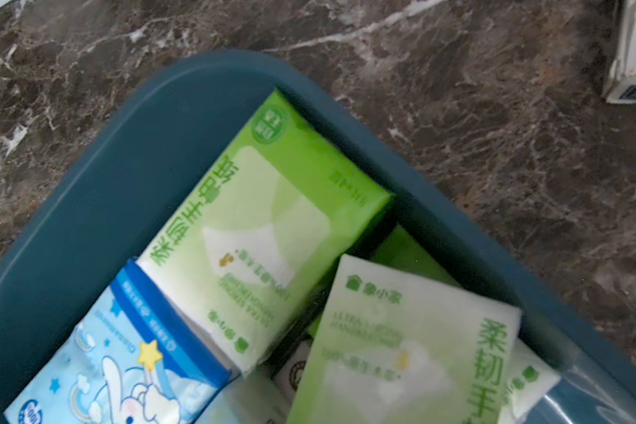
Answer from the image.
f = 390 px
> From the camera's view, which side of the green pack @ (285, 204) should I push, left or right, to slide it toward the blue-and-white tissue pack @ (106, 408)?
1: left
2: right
2
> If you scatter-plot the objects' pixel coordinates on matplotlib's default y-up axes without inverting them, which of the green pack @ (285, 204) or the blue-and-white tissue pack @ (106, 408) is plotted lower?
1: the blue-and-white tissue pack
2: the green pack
2
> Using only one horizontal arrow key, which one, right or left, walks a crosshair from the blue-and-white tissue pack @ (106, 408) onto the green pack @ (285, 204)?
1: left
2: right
2
